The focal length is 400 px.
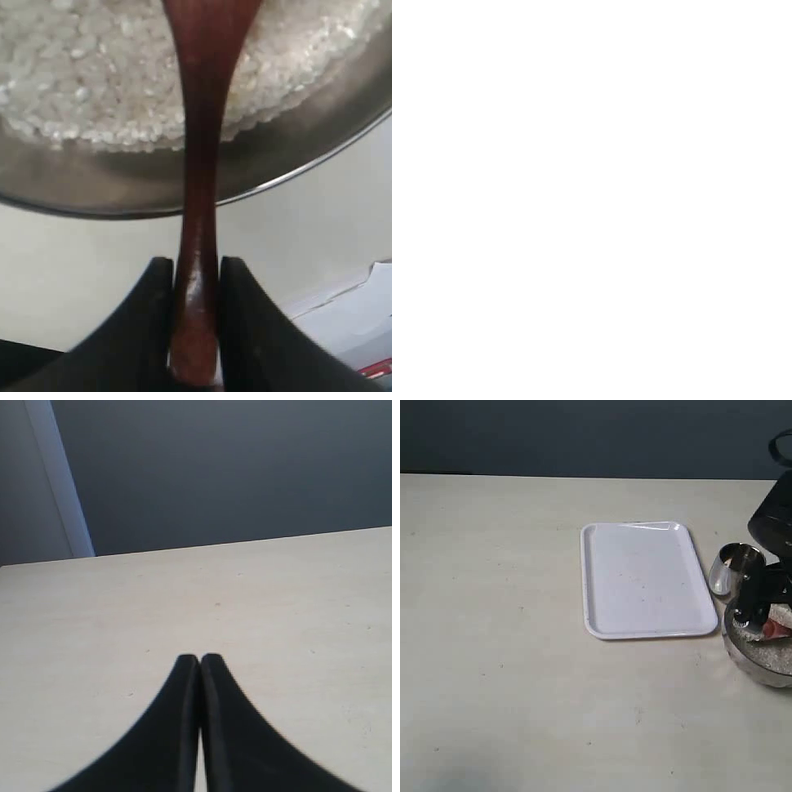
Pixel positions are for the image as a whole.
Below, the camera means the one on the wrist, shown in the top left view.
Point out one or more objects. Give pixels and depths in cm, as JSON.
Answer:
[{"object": "wide steel bowl", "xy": [323, 147], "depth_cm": 12.3}, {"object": "reddish-brown spoon", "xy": [203, 122], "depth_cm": 9.0}]

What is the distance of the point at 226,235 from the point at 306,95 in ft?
0.571

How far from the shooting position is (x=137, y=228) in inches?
9.90

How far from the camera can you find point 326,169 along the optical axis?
0.842ft

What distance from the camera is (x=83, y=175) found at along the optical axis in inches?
4.71

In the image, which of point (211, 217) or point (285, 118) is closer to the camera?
point (211, 217)

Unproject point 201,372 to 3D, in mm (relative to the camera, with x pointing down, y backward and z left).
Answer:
(46, -108, -2)

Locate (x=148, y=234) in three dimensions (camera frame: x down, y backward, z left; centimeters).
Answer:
(2.5, -26.1, 3.1)

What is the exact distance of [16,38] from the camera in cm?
9.1

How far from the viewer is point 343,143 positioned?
120 mm

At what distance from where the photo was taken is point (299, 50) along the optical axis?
11.8 centimetres

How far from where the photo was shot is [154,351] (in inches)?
2.93

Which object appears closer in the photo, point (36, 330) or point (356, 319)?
point (36, 330)

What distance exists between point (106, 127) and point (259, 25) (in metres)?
0.053

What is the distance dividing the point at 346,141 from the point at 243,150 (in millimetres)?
32

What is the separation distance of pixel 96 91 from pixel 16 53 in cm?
2.3

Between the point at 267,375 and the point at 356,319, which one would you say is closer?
the point at 267,375

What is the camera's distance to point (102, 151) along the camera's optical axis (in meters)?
0.126
